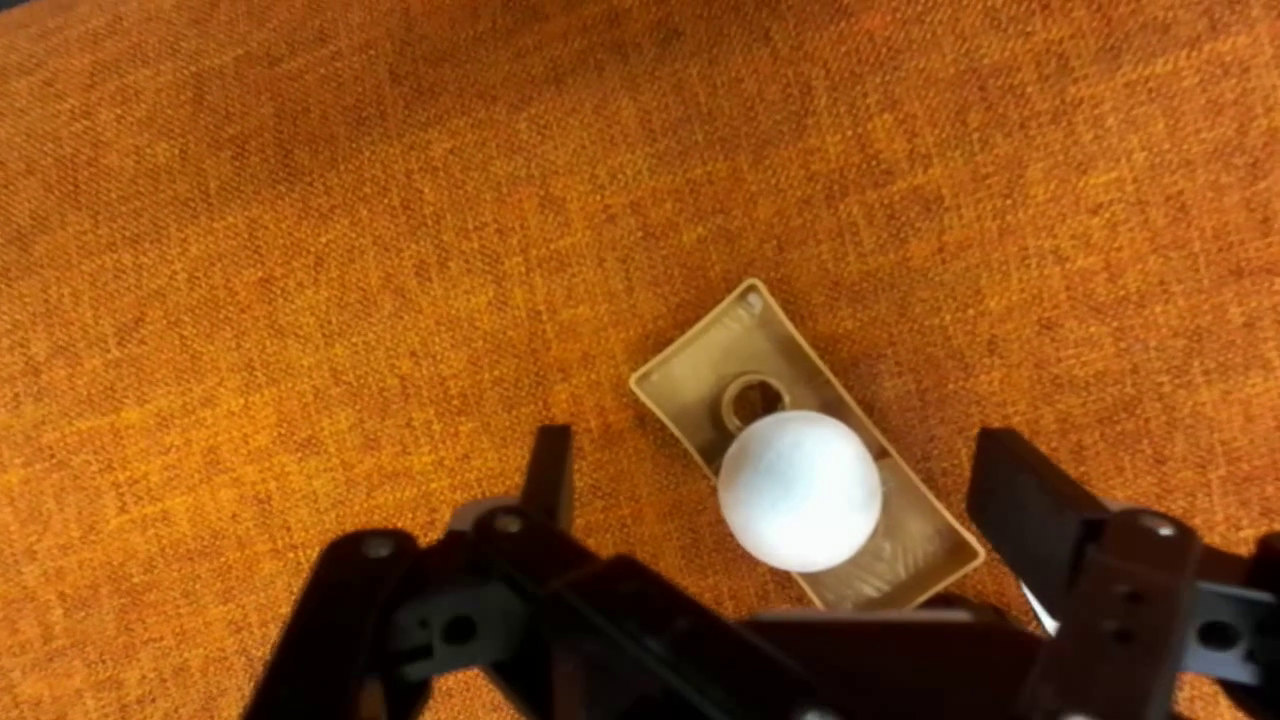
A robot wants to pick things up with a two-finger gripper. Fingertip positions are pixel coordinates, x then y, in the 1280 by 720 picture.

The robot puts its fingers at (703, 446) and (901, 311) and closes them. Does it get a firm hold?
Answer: No

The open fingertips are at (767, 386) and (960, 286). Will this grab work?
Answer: No

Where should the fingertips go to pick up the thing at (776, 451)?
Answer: [[686, 527], [899, 424]]

